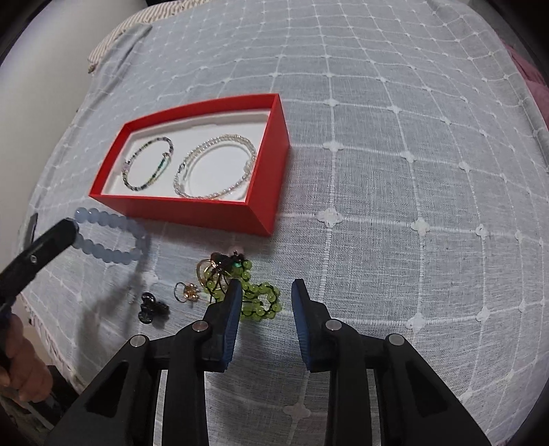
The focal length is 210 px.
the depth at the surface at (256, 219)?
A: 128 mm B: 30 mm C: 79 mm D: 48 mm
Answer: A
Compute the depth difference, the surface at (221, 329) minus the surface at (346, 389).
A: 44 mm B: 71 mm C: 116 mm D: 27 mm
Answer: D
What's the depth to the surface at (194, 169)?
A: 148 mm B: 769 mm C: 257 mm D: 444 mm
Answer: A
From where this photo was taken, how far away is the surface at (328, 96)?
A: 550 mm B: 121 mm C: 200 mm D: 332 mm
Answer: C
